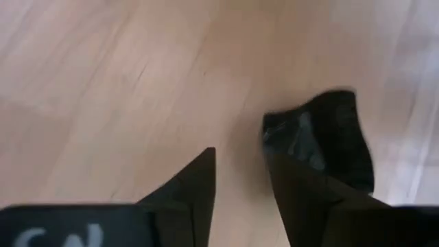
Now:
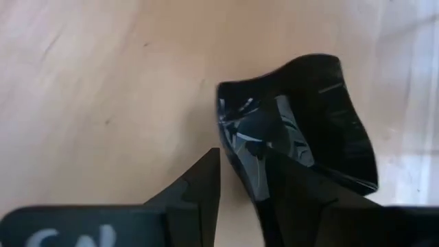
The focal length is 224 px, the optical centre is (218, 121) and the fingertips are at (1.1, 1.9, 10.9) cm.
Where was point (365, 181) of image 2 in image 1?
[362, 182]
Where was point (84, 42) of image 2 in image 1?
[163, 70]
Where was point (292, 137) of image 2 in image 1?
[312, 153]
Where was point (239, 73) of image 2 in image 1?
[275, 100]
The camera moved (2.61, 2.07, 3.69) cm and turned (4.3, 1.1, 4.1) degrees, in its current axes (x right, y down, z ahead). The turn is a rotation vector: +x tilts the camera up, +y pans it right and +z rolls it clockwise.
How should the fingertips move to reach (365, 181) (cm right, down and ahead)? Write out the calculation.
Same point in image 1: (362, 182)
Lens distortion: small
Corrected for the turn = (362, 182) rotated by (-4.3, -1.1, -4.1) degrees = (364, 189)
Disparity in y = 189 − 181 = 8 px, too small to triangulate
Estimated depth ≈ 11.9 cm
Right of the camera = (x − centre x) × depth / focal length = (365 − 218) × 11.9 / 224 = 7.8 cm
Down from the camera = (y − centre y) × depth / focal length = (181 − 121) × 11.9 / 224 = 3.2 cm
Offset = (right, down, depth) − fingertips = (7.8, 3.2, 11.9) − (1.1, 1.9, 10.9) = (6.7, 1.3, 1.0) cm
Would the fingertips close on that exact spot? no
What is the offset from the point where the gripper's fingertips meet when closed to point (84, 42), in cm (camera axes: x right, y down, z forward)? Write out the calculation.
Same point in image 1: (163, 70)
Lens distortion: small
Corrected for the turn = (163, 70) rotated by (-4.3, -1.1, -4.1) degrees = (156, 91)
Disparity in x = 156 − 84 = 72 px
Pixels from centre = 156 − 218 = -62 px
Depth = (focal length × move right − pixels from centre × move ahead) / disparity = (224 × 2.61 − (-62) × 3.69) / 72 = (584.64 − (-228.78)) / 72 = 813.42 / 72 = 11.3 cm
Right of the camera = (x − centre x) × depth / focal length = (84 − 218) × 11.3 / 224 = -6.8 cm
Down from the camera = (y − centre y) × depth / focal length = (42 − 121) × 11.3 / 224 = -4.0 cm
Offset = (right, down, depth) − fingertips = (-6.8, -4.0, 11.3) − (1.1, 1.9, 10.9) = (-7.9, -5.9, 0.4) cm
Would the fingertips close on that exact spot? no
